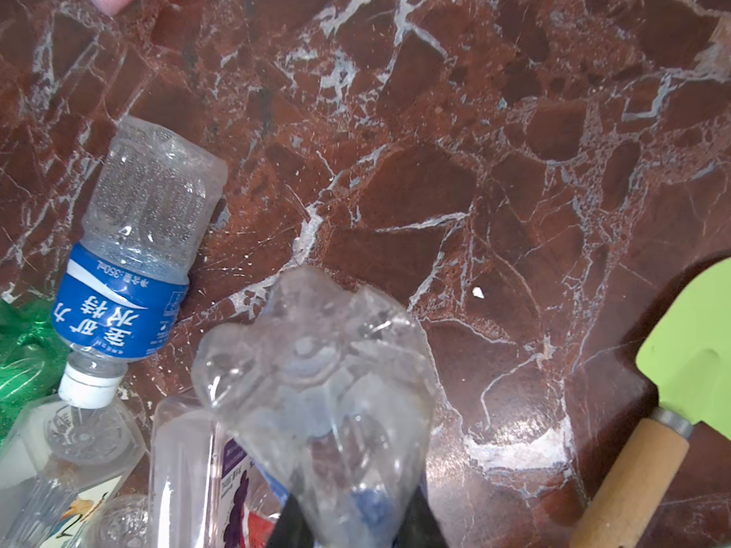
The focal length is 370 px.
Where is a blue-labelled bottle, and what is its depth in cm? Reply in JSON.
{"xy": [159, 186], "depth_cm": 20.0}
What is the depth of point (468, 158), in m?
0.230
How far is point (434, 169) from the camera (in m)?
0.233
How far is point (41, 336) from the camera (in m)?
0.230
